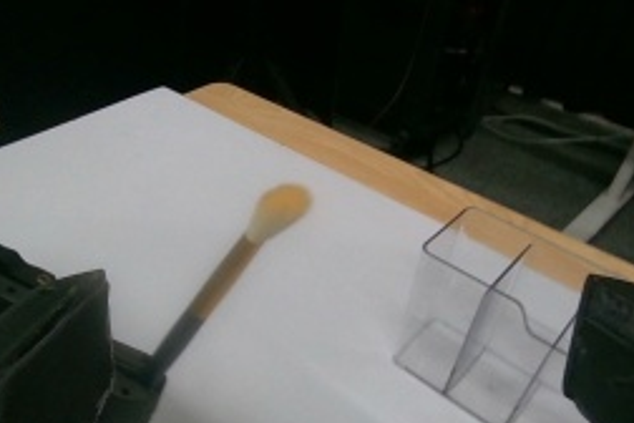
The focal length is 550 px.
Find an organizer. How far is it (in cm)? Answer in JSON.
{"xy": [486, 373], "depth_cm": 32.1}
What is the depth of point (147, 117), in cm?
61.5
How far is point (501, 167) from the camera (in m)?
1.778
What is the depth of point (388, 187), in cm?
57.1
